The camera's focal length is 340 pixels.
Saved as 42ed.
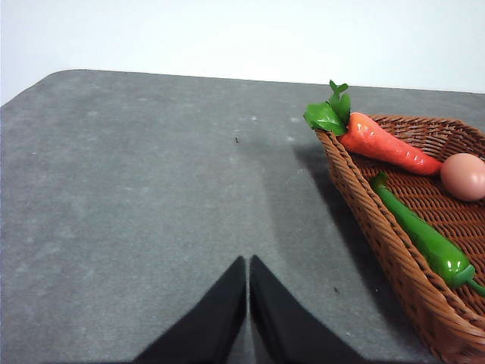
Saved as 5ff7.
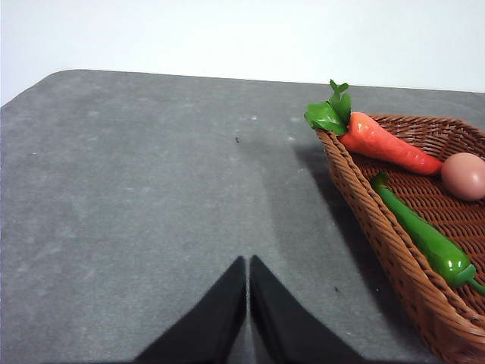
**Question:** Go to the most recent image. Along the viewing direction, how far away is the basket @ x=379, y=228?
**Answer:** Approximately 9.6 in

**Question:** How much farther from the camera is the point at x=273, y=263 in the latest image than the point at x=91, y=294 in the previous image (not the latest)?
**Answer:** 1.5 in

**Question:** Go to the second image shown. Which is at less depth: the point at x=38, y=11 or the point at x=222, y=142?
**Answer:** The point at x=222, y=142

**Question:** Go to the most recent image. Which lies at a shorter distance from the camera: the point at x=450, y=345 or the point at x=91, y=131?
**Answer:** The point at x=450, y=345

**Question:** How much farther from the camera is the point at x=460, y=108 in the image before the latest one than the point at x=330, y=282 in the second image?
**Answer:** 15.1 in

